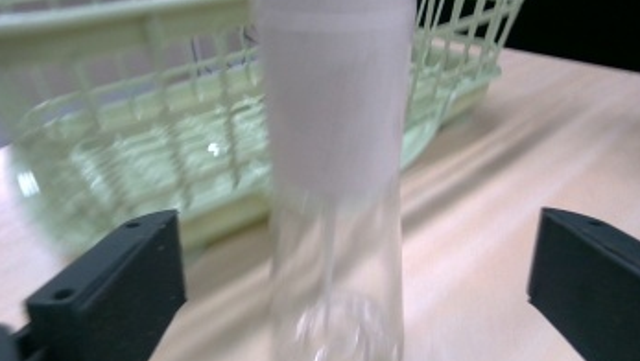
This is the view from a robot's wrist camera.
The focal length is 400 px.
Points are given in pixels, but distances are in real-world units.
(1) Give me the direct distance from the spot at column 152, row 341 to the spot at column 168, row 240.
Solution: 2.1 centimetres
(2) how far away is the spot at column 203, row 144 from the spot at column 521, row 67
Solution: 42.5 centimetres
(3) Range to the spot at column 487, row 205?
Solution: 28.6 centimetres
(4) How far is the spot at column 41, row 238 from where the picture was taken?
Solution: 27.9 centimetres
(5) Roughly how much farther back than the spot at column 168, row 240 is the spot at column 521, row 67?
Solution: 44.0 centimetres
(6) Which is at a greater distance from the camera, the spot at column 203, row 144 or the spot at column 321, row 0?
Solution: the spot at column 203, row 144
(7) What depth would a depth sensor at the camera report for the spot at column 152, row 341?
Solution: 8.2 centimetres
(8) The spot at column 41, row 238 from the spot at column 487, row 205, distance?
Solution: 31.7 centimetres
